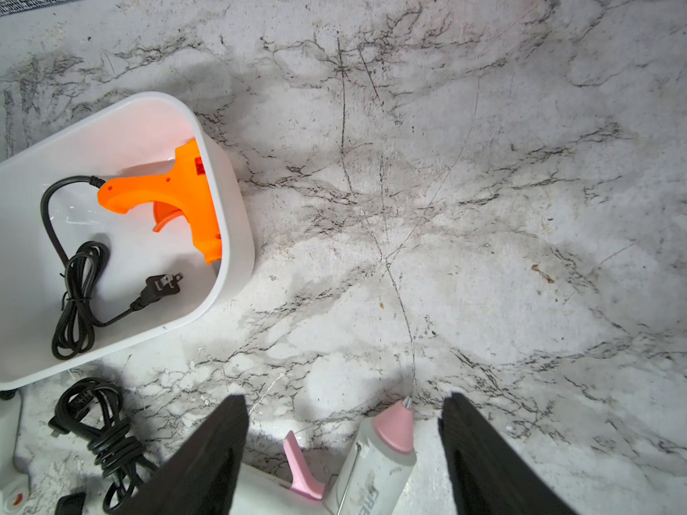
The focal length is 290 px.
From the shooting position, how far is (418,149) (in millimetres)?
237

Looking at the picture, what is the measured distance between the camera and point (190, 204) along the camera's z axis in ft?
0.773

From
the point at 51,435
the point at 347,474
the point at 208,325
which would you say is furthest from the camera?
the point at 51,435

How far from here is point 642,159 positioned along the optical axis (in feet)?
0.684

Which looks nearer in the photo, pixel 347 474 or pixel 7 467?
pixel 347 474

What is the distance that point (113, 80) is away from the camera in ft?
0.970

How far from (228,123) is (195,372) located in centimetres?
21.6

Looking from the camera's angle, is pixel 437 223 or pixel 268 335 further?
pixel 268 335

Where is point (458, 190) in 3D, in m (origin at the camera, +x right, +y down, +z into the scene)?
(0.092, -0.050, 0.230)

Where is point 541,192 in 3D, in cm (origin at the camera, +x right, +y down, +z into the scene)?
(15.2, -4.7, 21.9)

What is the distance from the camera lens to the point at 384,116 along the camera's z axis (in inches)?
9.57

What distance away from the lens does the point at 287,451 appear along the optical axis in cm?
22.3

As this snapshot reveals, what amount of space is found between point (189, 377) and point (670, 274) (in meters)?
0.387

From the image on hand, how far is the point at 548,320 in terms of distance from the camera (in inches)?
8.46

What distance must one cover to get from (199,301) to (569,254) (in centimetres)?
30.8

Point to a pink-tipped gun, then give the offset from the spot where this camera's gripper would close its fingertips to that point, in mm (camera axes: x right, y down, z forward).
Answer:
(388, 446), offset (29, 71, 102)

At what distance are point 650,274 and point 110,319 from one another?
45.3cm

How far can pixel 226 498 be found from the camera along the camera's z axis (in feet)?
0.281
